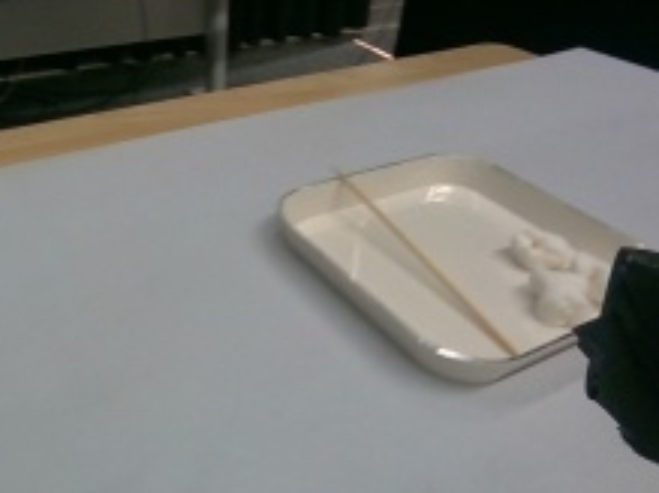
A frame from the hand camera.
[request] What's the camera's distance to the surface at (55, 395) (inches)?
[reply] That's 9.4in.
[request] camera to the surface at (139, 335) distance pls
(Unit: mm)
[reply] Depth: 274mm.
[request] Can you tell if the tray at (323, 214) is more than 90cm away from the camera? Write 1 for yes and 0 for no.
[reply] 0
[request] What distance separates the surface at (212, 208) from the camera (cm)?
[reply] 36.7cm, roughly.
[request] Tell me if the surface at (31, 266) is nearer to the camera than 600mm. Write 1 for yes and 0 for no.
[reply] 1
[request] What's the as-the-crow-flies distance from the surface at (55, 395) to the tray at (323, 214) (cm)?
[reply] Just about 18.3cm.
